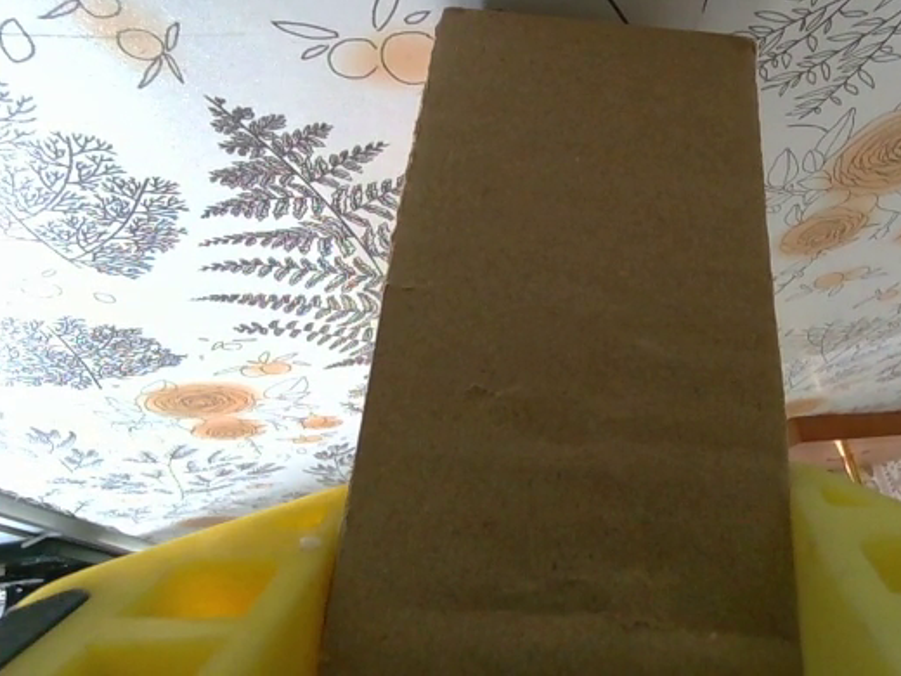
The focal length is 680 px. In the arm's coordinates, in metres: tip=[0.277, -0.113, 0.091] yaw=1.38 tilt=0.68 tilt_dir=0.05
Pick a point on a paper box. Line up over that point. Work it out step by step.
Paper box: pixel (569, 364)
Going straight down, the gripper lands at: (477, 82)
Gap right in the image: about 0.004 m
Gap up in the image: about 0.019 m, after correcting for the viewing angle (in raw pixels, the point is below the landing spot)
Image right, in the arm's axes = (cos(yaw), sin(yaw)) = (cos(1.38), sin(1.38)) = (0.190, 0.982)
Image up, in the arm's axes = (-sin(yaw), cos(yaw)) = (-0.982, 0.190)
Move = gap right * image right + gap up * image up = 0.004 * (0.190, 0.982) + 0.019 * (-0.982, 0.190) = (-0.018, 0.008) m
Goal = tip + move = (0.277, -0.113) + (-0.018, 0.008) = (0.259, -0.105) m
Distance to move = sqrt((-0.018)^2 + 0.008^2) = 0.01970 m
Lined up to begin with (within 0.02 m)? 0.01970 < 0.02, so yes
